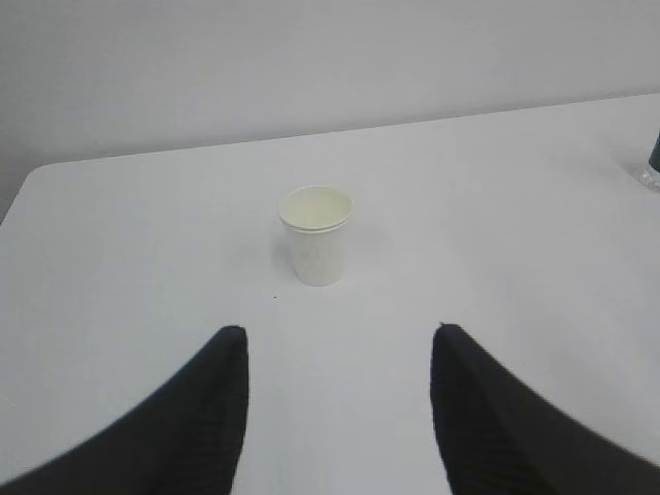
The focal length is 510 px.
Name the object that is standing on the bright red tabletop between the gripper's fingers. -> The tabletop is white, not red, and a pale, cup-shaped object stands on it.
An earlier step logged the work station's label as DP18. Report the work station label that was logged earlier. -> DP18
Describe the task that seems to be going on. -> The gripper seems to be approaching a pale, cup-shaped object, perhaps to pick it up.
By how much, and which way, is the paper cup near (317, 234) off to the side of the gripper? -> Maybe 1.7 cm left.
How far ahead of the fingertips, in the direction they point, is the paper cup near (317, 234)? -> 34.8 cm more.
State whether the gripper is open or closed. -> Open
